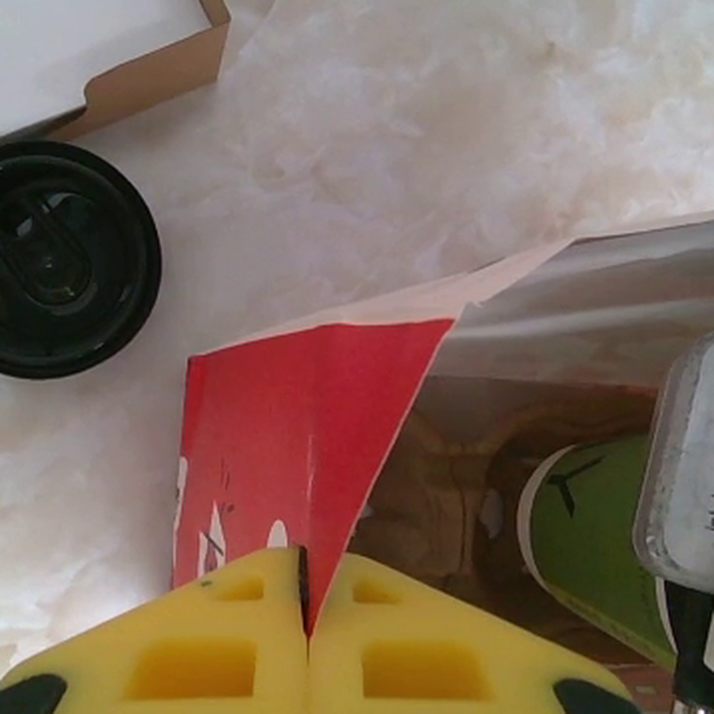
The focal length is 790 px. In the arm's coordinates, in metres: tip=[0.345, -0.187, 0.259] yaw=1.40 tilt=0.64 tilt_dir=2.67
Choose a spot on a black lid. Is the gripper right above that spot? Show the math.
Black lid: pixel (34, 252)
Spot straight below the gripper: (183, 477)
Offset right in the image ≈ -0.062 m
Offset up in the image ≈ 0.089 m
Image right, in the arm's axes = (cos(yaw), sin(yaw)) = (cos(1.40), sin(1.40)) = (0.170, 0.985)
Image up, in the arm's axes = (-sin(yaw), cos(yaw)) = (-0.985, 0.170)
Move = offset right * image right + offset up * image up = -0.062 * (0.170, 0.985) + 0.089 * (-0.985, 0.170) = (-0.098, -0.046) m
Target = tip + move = (0.345, -0.187) + (-0.098, -0.046) = (0.247, -0.233) m
Distance to move = sqrt((-0.098)^2 + (-0.046)^2) = 0.108 m
Lined up (within 0.02 m)? 0.108 >= 0.02, so no
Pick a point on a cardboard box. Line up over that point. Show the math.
Cardboard box: pixel (182, 66)
Spot straight below the gripper: (183, 477)
Offset right in the image ≈ -0.008 m
Offset up in the image ≈ 0.165 m
Image right, in the arm's axes = (cos(yaw), sin(yaw)) = (cos(1.40), sin(1.40)) = (0.170, 0.985)
Image up, in the arm's axes = (-sin(yaw), cos(yaw)) = (-0.985, 0.170)
Move = offset right * image right + offset up * image up = -0.008 * (0.170, 0.985) + 0.165 * (-0.985, 0.170) = (-0.164, 0.020) m
Target = tip + move = (0.345, -0.187) + (-0.164, 0.020) = (0.181, -0.167) m
Distance to move = sqrt((-0.164)^2 + 0.020^2) = 0.165 m
Lined up before moving (within 0.02 m)? 0.165 >= 0.02, so no
